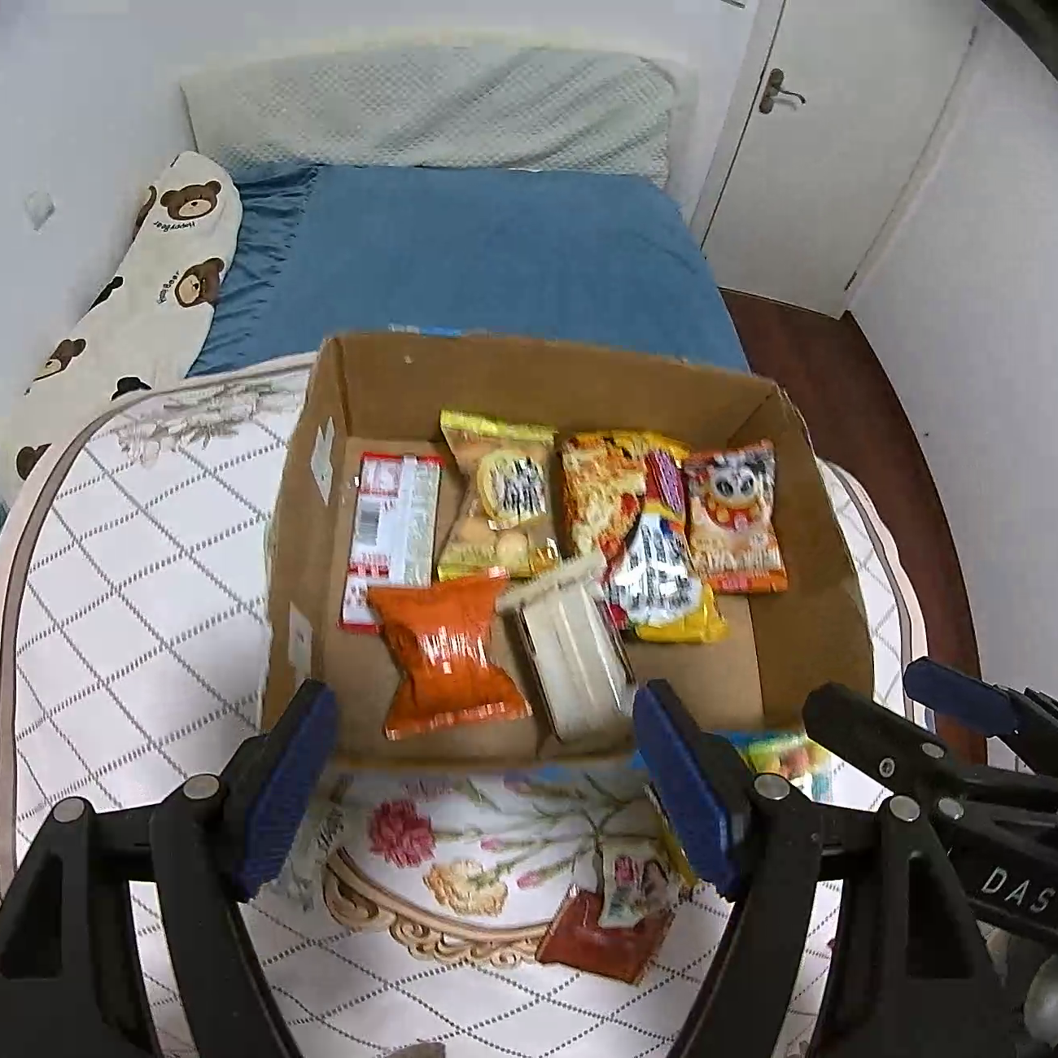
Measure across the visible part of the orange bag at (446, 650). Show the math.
True span ≈ 8.6 cm
Edge pixels: (437, 584), (458, 723)
Span in the image = sqrt((458 - 437)^2 + (723 - 584)^2) = 141 px
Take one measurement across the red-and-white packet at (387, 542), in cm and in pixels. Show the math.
True span ≈ 5.6 cm
Edge pixels: (352, 538), (432, 549)
Span in the image = sqrt((432 - 352)^2 + (549 - 538)^2) = 81 px
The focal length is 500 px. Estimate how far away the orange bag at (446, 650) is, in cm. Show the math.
Distance = focal length * true span / span in the image = 500 * 8.6 / 141 = 30.5 cm
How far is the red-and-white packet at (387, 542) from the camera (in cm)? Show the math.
Distance = focal length * true span / span in the image = 500 * 5.6 / 81 = 34.6 cm
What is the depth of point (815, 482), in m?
0.298
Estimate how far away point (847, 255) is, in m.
1.514
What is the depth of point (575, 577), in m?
0.311
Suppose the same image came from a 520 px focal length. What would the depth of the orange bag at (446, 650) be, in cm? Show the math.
Distance = focal length * true span / span in the image = 520 * 8.6 / 141 = 31.7 cm
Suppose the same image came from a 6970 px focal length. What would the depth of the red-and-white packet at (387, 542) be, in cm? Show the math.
Distance = focal length * true span / span in the image = 6970 * 5.6 / 81 = 481.9 cm
